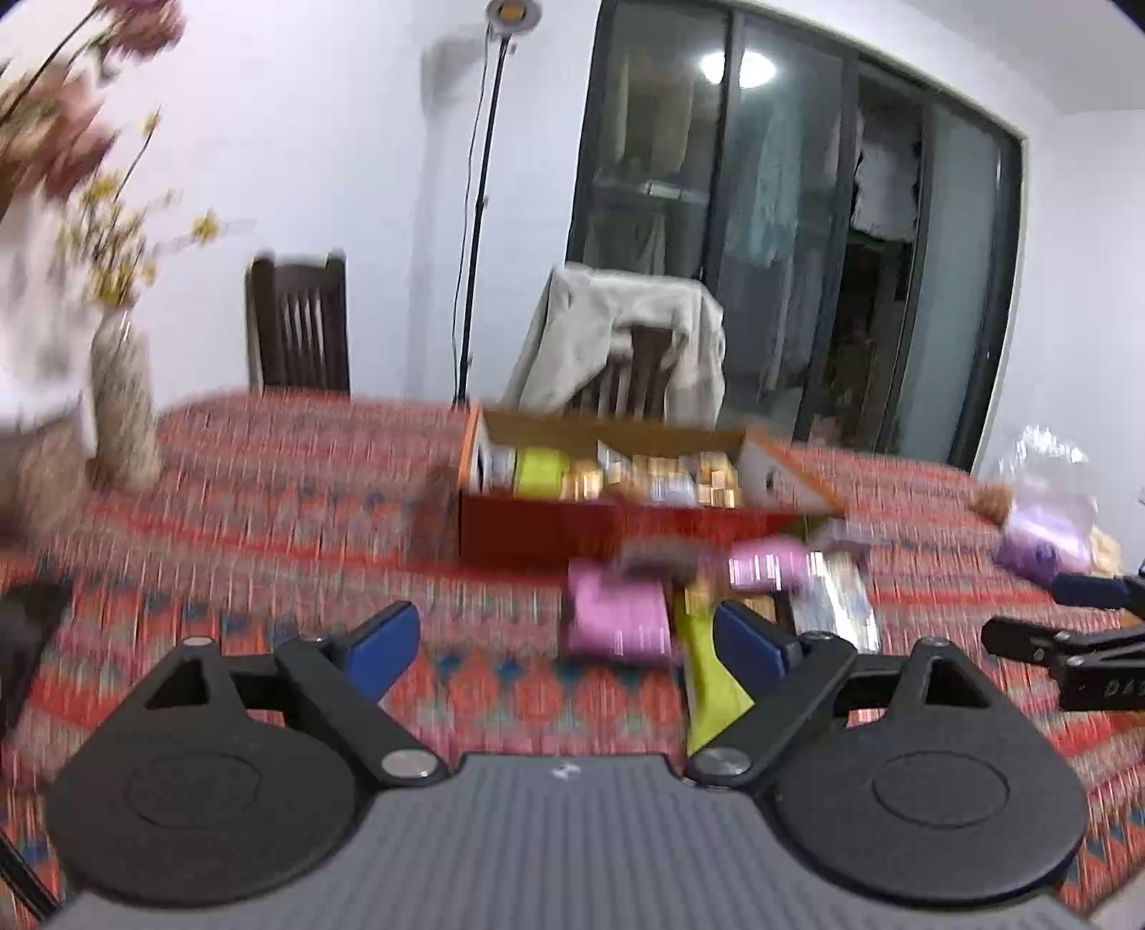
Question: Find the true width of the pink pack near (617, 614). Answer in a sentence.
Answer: The real-world width of the pink pack near (617, 614) is close to 6.1cm.

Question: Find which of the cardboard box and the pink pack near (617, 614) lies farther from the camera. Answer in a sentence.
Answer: Of the cardboard box and the pink pack near (617, 614), the more distant from the viewpoint is the cardboard box.

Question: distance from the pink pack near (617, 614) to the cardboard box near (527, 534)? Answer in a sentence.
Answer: The straight-line distance between the pink pack near (617, 614) and the cardboard box near (527, 534) is 9.2cm.

